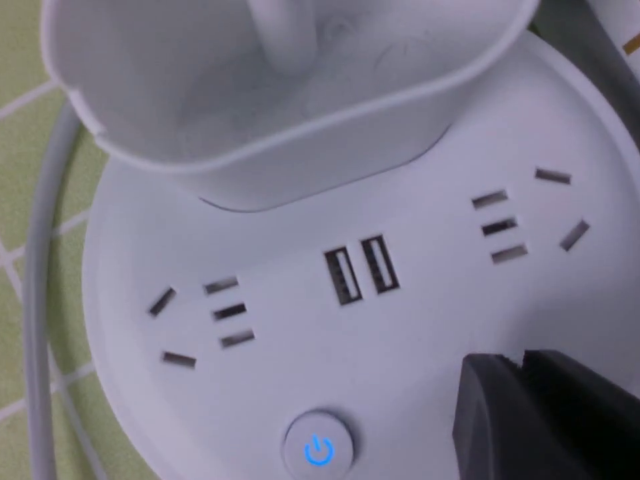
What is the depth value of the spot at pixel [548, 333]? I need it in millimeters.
Approximately 132 mm
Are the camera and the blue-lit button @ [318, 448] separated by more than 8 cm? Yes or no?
Yes
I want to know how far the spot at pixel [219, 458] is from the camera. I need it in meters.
Approximately 0.134 m
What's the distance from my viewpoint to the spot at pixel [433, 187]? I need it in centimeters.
Approximately 13.4 cm
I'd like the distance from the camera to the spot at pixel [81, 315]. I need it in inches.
Approximately 6.5 in
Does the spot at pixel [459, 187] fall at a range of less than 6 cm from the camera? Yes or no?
No
